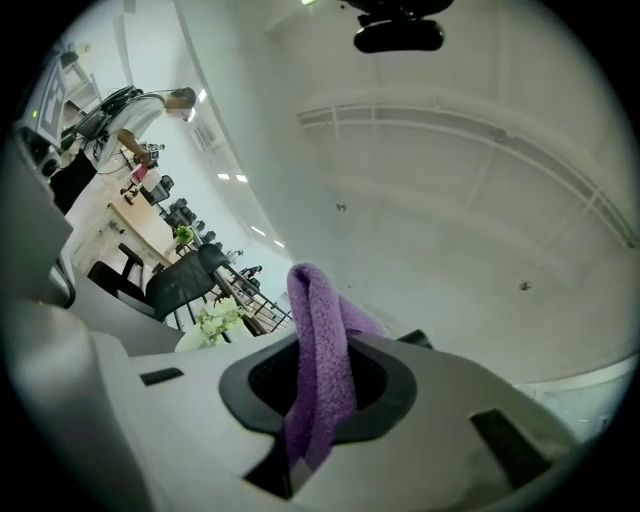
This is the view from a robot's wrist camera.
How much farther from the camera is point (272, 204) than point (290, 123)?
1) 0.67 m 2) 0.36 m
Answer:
1) 0.67 m
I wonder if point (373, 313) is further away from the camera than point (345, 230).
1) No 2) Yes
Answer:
2) Yes
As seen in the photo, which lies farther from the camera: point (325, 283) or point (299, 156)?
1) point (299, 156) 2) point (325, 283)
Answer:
1) point (299, 156)
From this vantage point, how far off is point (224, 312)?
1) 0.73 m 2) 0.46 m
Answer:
2) 0.46 m
